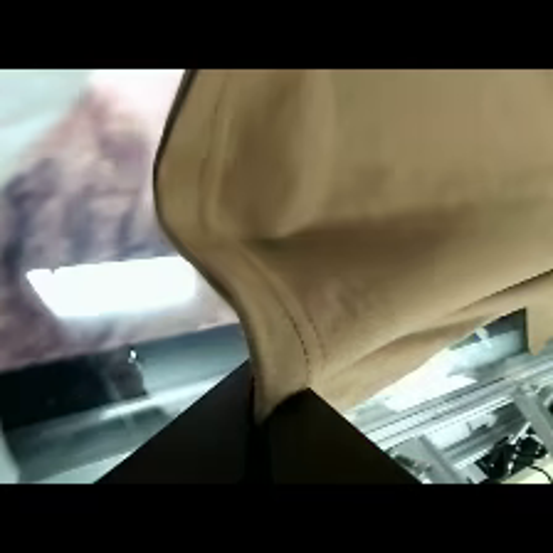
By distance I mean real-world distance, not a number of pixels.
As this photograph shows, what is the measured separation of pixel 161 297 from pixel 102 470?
0.130 metres

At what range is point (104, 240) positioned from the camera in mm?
272

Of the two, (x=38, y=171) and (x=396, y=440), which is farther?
(x=396, y=440)

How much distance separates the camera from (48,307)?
278 mm

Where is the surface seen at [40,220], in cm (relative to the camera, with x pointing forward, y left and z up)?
(25.2, 9.2, 2.8)

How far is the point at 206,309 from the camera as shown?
1.084ft

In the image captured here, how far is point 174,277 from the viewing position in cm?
30.6

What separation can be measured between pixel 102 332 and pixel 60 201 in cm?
7.8

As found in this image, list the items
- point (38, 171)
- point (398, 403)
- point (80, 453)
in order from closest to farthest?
point (38, 171)
point (80, 453)
point (398, 403)

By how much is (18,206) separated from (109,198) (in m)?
0.038

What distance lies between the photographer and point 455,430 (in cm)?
63.7

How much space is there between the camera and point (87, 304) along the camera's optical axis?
0.287m

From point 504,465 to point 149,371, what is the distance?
0.612 metres

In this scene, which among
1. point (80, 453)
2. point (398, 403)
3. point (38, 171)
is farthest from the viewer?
point (398, 403)

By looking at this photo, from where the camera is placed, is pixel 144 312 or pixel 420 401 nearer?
pixel 144 312

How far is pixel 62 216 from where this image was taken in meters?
0.256

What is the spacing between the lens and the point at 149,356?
330 millimetres

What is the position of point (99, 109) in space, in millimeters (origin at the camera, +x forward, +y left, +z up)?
(240, 64, 71)

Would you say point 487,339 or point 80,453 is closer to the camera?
point 80,453

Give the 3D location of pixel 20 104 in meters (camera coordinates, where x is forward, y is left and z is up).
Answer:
(0.224, 0.089, 0.068)

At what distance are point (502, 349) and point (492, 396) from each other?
9.2 centimetres

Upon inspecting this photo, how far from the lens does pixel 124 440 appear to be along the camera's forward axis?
0.362 meters

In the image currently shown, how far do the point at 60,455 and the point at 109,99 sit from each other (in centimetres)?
20.7
